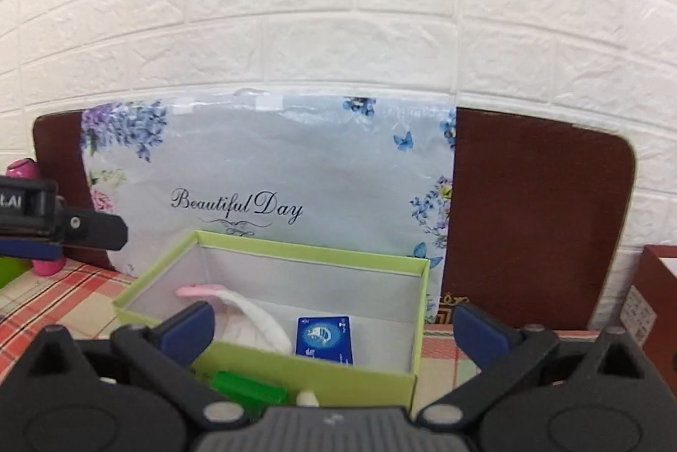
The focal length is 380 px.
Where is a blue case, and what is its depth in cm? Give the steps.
Location: (324, 338)
Edges: (296, 340), (351, 340)
Size in the image = 351 - 296 = 55 px
Actual size ~ 5.5 cm
Depth = focal length * actual size / size in the image = 380 * 5.5 / 55 = 38.0 cm
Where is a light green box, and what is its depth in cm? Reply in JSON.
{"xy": [315, 281], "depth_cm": 41.1}
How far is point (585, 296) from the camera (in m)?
0.361
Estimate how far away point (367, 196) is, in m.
0.378
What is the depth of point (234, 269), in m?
0.438
